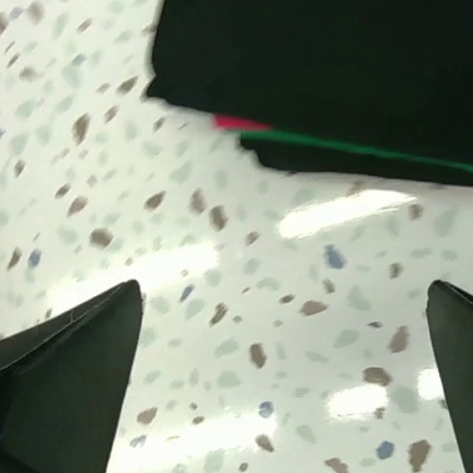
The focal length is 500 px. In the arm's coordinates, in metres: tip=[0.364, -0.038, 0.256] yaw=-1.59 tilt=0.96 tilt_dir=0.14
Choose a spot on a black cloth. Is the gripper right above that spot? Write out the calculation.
Black cloth: at (415, 39)
Spot straight below the gripper: (355, 278)
Gap right in the image ≈ 0.047 m
Gap up in the image ≈ 0.151 m
Image right, in the arm's axes = (cos(yaw), sin(yaw)) = (cos(-1.59), sin(-1.59)) = (-0.019, -1.000)
Image up, in the arm's axes = (-sin(yaw), cos(yaw)) = (1.000, -0.019)
Move = gap right × image right + gap up × image up = 0.047 × (-0.019, -1.000) + 0.151 × (1.000, -0.019) = (0.150, -0.050) m
Goal = tip + move = (0.364, -0.038) + (0.150, -0.050) = (0.514, -0.088) m
Distance to move = √(0.150² + (-0.050)²) = 0.158 m
Lined up (within 0.02 m)? 0.158 ≥ 0.02, so no
